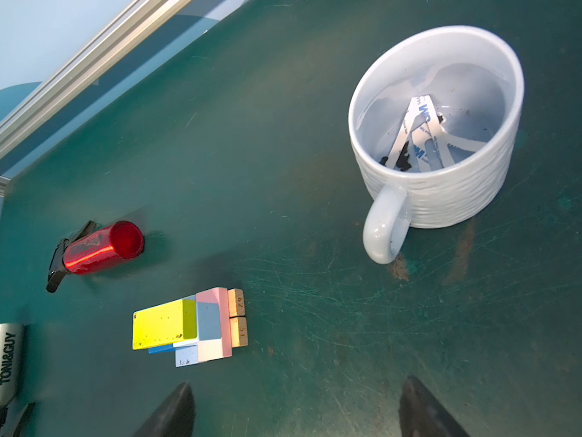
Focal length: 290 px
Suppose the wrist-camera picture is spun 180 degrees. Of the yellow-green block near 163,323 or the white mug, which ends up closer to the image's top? The yellow-green block.
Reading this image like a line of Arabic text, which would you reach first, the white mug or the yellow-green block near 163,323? The white mug.
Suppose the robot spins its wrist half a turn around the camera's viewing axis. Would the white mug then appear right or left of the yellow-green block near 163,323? Left.
